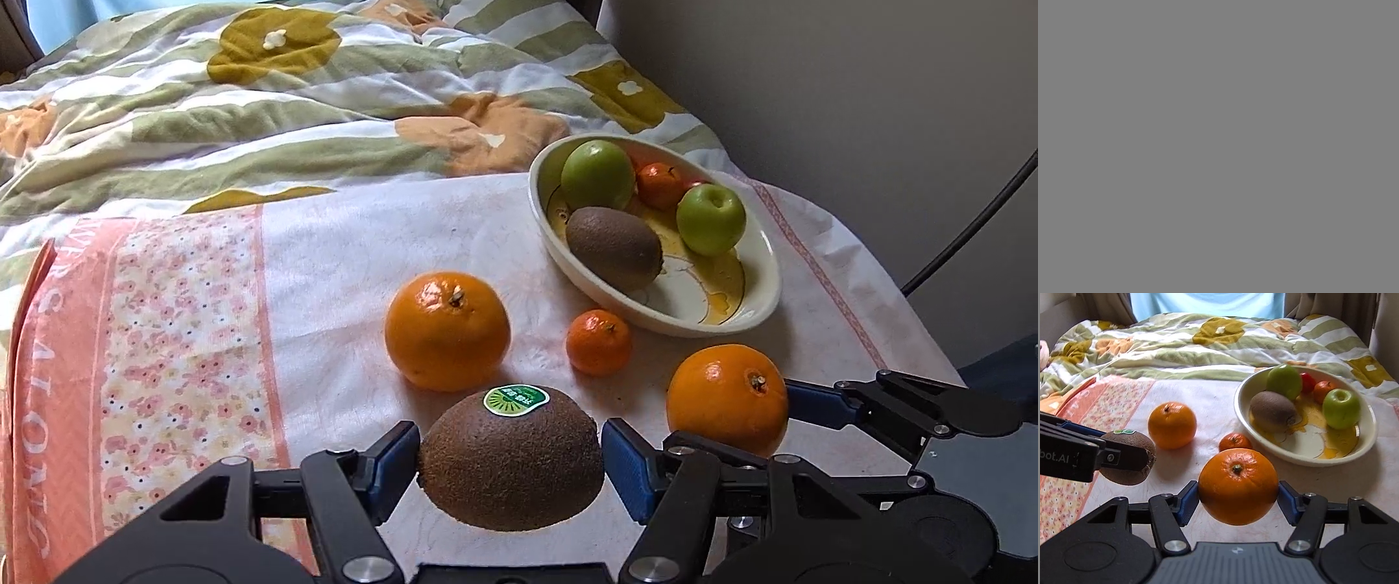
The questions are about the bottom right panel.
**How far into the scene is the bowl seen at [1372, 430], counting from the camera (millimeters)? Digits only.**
221

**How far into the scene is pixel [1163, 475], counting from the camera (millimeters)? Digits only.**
240

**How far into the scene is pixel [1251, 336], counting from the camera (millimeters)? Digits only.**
797

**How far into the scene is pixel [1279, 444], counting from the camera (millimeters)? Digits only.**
251

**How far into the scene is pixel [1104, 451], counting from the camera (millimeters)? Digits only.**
110

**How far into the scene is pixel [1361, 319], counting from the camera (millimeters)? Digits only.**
957

